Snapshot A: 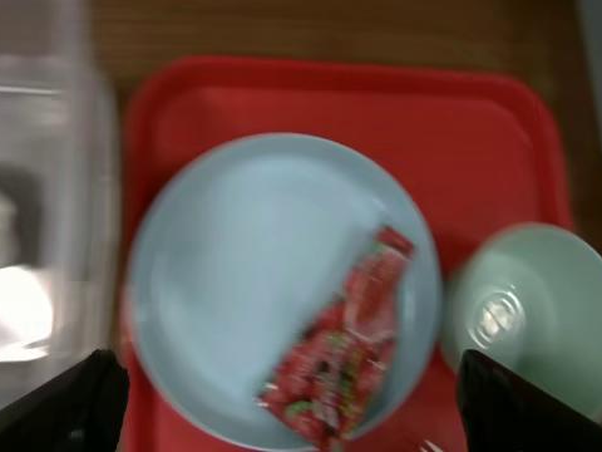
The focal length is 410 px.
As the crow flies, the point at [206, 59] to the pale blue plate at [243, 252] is 125 millimetres.
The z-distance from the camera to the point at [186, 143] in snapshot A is 261 millimetres.
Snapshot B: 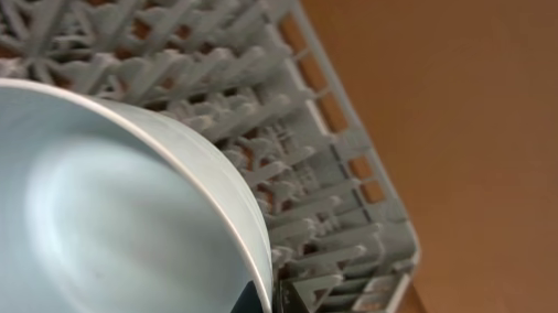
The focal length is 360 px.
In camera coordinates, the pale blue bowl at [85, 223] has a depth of 139 millimetres.
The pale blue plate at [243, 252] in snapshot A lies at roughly 256 millimetres from the camera.
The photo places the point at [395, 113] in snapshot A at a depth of 296 millimetres.
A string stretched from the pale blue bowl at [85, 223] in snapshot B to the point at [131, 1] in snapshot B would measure 186 millimetres.
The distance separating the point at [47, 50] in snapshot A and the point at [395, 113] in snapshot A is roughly 231 millimetres.
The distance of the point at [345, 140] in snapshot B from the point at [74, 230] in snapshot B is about 332 millimetres.
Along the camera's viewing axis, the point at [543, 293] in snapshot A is 292 millimetres out.
